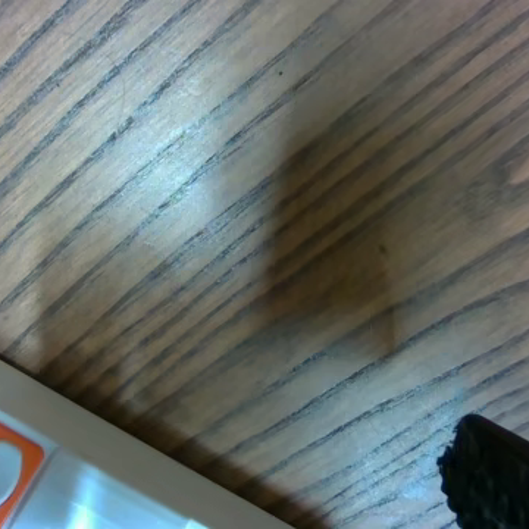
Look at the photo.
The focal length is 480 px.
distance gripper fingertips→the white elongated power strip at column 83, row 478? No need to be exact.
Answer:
Measured from the fingertips, the white elongated power strip at column 83, row 478 is 4 centimetres away.
